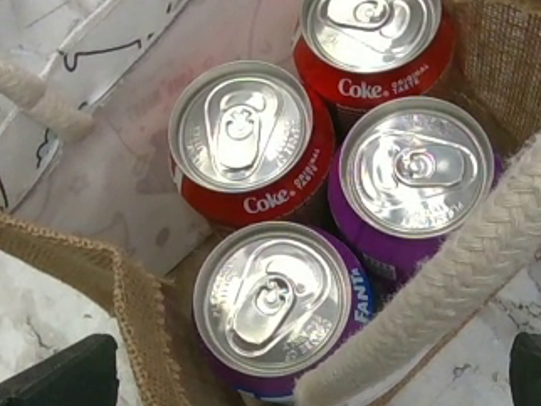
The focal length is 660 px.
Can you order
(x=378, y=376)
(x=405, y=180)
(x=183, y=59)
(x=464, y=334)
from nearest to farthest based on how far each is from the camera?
(x=378, y=376)
(x=405, y=180)
(x=183, y=59)
(x=464, y=334)

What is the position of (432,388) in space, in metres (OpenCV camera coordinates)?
(0.078, 0.090, 0.308)

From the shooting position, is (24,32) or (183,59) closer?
(183,59)

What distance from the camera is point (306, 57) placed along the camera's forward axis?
0.863ft

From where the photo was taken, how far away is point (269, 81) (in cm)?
25.5

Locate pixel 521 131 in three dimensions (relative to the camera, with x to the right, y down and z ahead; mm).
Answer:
(116, -33, 298)

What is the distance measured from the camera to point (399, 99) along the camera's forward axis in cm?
23.8

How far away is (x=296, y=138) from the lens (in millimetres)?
243

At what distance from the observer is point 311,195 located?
0.820 feet

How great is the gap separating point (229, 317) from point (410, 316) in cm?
12.5

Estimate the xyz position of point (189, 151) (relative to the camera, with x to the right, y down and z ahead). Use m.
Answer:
(-0.029, -0.018, 0.251)

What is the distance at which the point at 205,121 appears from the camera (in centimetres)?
25.2

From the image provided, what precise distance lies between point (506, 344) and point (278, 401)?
5.49 inches

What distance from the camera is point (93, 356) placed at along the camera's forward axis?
5.35 inches

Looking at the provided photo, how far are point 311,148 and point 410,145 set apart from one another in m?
0.036

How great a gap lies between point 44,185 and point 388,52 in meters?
0.133

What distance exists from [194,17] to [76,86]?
54 mm

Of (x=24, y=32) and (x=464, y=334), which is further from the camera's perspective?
(x=24, y=32)

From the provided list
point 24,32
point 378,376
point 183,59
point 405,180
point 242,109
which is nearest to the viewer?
point 378,376

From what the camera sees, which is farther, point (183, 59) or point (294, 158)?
point (183, 59)

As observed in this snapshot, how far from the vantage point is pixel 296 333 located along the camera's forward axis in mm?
218

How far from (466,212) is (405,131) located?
3.7cm

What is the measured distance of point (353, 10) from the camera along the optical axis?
258 millimetres
